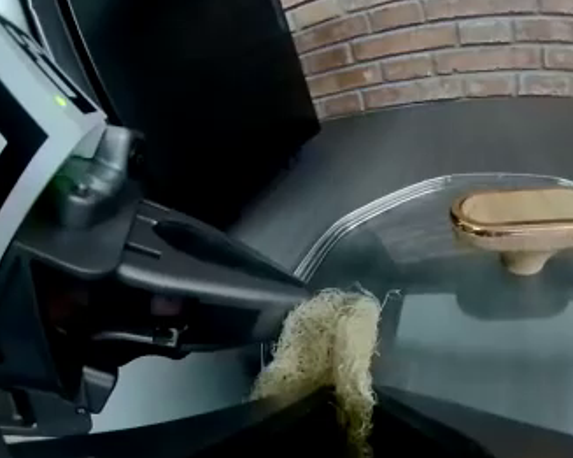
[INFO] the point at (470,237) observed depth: 94 mm
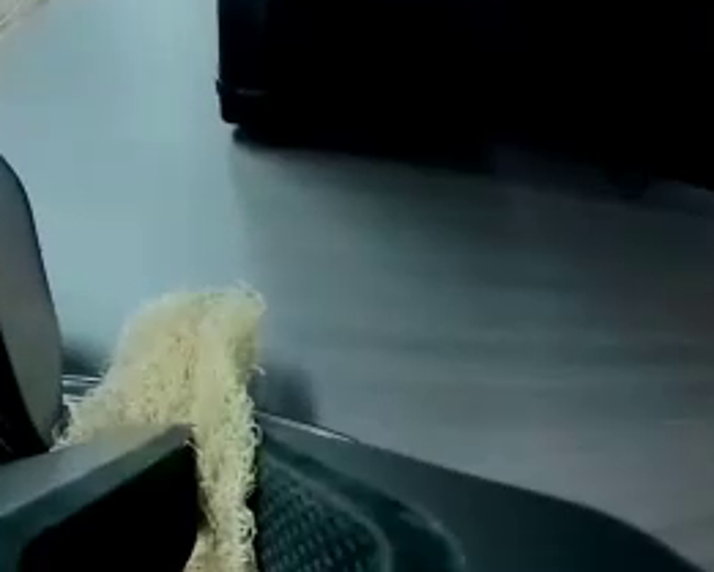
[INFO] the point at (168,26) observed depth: 274 mm
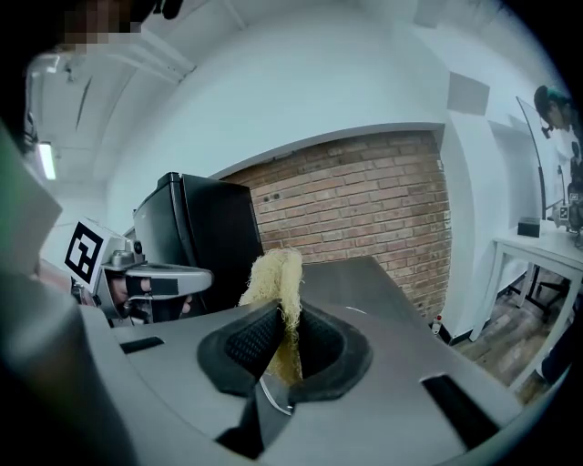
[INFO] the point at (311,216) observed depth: 785 mm
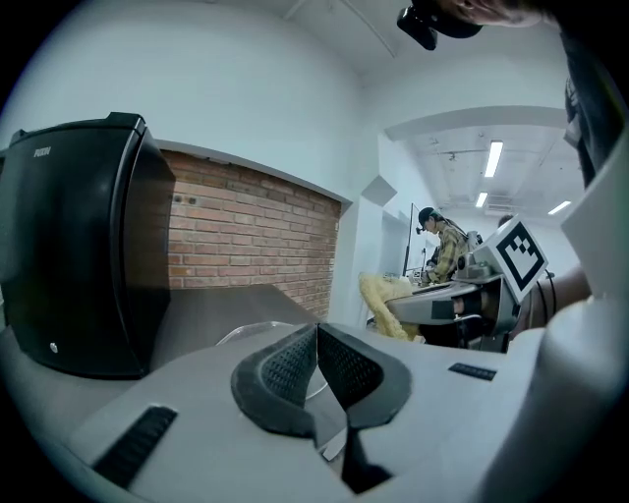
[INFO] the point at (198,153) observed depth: 518 mm
